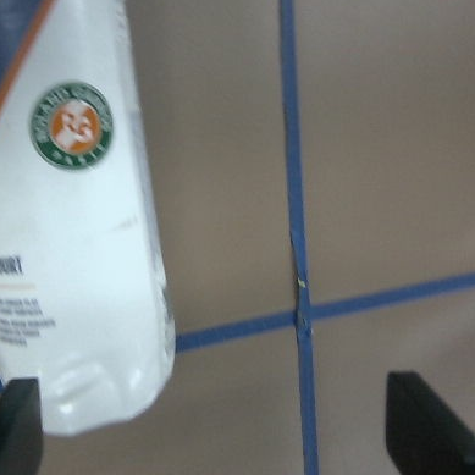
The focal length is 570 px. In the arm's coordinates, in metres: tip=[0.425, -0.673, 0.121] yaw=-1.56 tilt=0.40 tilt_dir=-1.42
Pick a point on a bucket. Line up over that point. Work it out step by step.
Bucket: at (61, 169)
Where the gripper would land: (145, 335)
Gap right in the image ~ -0.029 m
Gap up in the image ~ 0.061 m
Image right, in the arm's axes = (cos(yaw), sin(yaw)) = (cos(-1.56), sin(-1.56)) = (0.011, -1.000)
Image up, in the arm's axes = (-sin(yaw), cos(yaw)) = (1.000, 0.011)
Move = gap right * image right + gap up * image up = -0.029 * (0.011, -1.000) + 0.061 * (1.000, 0.011) = (0.061, 0.030) m
Goal = tip + move = (0.425, -0.673) + (0.061, 0.030) = (0.486, -0.643) m
Length of the move = sqrt(0.061**2 + 0.030**2) = 0.068 m
Lined up before the move (within 0.02 m)? 0.068 >= 0.02, so no
